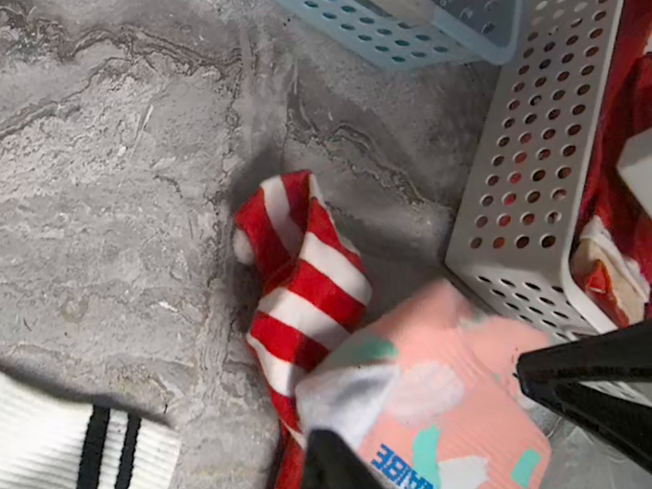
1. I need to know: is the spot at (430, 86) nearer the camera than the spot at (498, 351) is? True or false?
false
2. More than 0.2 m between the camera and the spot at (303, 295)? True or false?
true
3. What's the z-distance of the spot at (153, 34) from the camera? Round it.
0.33 m
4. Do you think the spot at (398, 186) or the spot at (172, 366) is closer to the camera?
the spot at (172, 366)
